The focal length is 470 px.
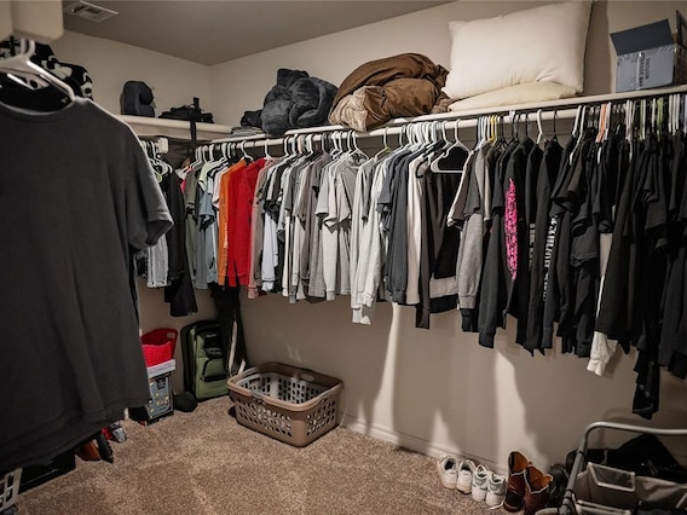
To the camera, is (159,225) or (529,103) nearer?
(159,225)

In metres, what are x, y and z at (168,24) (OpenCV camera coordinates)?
(-1.00, -1.33, 2.66)

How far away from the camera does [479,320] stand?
1822 millimetres

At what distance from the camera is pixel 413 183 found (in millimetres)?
1960

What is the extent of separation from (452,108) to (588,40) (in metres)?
0.65

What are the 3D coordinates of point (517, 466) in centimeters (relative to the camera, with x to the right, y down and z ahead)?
(83, 100, 224)

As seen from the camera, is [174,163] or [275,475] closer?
[275,475]

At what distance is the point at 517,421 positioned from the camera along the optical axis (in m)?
2.34

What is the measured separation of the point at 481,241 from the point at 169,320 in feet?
7.78

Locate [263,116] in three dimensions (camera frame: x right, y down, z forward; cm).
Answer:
(-46, -81, 268)

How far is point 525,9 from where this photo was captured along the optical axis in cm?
216

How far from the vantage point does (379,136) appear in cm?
241

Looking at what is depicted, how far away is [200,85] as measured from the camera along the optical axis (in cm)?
347

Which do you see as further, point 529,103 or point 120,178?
point 529,103

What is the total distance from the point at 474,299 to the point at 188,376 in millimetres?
2305

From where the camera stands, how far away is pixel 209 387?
327 cm

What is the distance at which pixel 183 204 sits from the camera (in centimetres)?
271

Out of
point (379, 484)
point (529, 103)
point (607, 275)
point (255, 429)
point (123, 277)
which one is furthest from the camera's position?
point (255, 429)

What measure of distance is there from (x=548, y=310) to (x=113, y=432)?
2.45 m

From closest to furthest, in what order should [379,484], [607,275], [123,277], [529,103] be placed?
[123,277] → [607,275] → [529,103] → [379,484]

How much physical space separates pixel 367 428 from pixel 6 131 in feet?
8.06

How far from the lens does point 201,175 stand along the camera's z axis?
272cm

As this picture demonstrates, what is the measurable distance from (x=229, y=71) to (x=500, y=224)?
2.47 m
